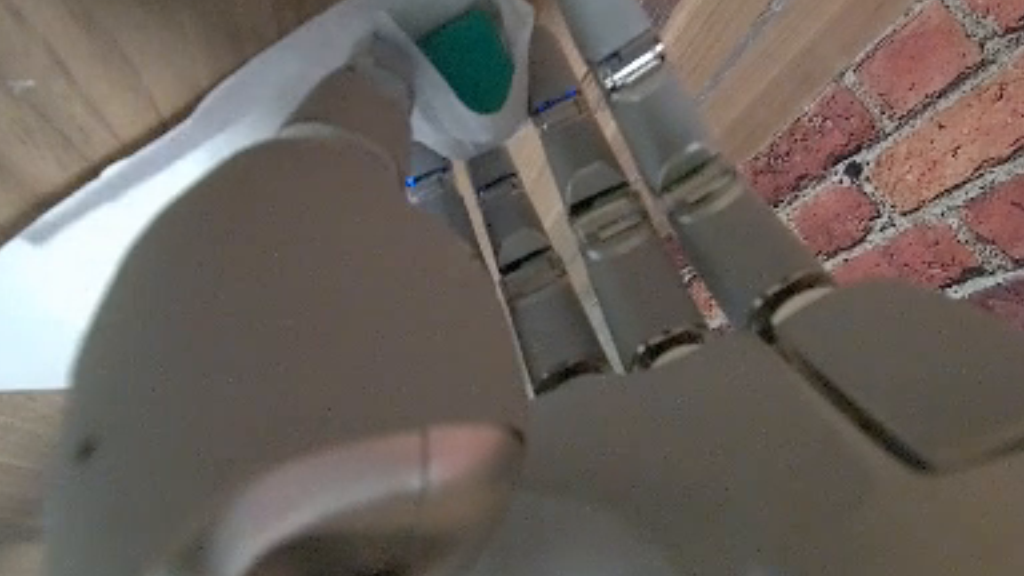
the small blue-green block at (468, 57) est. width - 15 mm
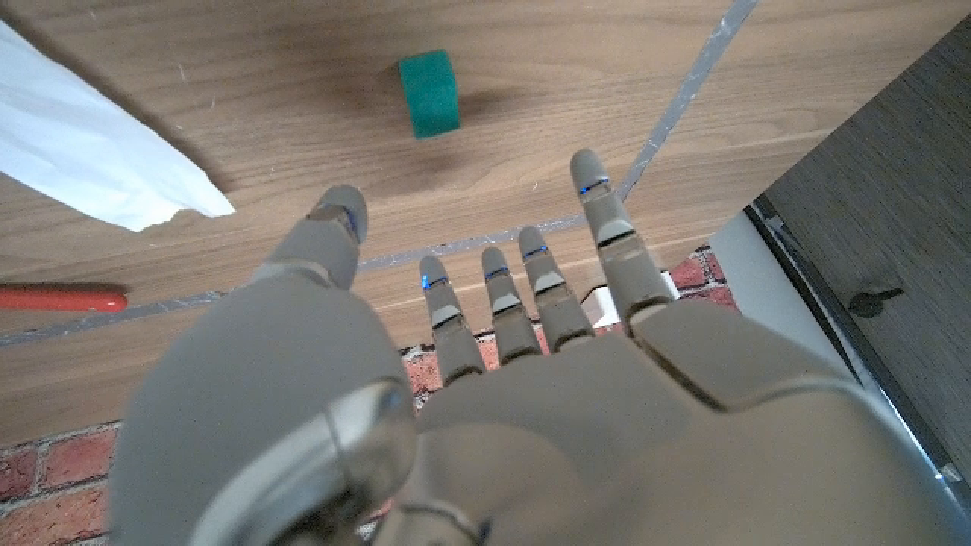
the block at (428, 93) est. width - 26 mm
